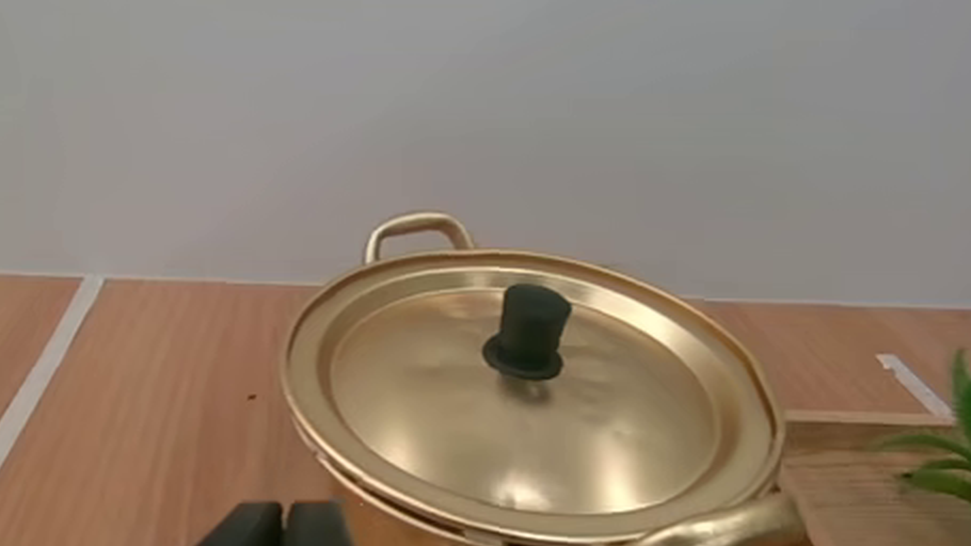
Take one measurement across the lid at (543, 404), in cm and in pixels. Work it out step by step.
Actual size: about 16.5 cm
Endpoints: (296, 321), (770, 481)
Size in pixels = sqrt((770 - 296)^2 + (481 - 321)^2) = 500 px
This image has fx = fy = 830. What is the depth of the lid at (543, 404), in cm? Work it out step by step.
Depth = focal length * actual size / size in pixels = 830 * 16.5 / 500 = 27.4 cm
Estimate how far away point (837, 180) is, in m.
0.47
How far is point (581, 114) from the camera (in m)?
0.45
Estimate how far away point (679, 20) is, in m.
0.42
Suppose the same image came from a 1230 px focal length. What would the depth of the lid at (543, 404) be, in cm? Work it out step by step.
Depth = focal length * actual size / size in pixels = 1230 * 16.5 / 500 = 40.6 cm
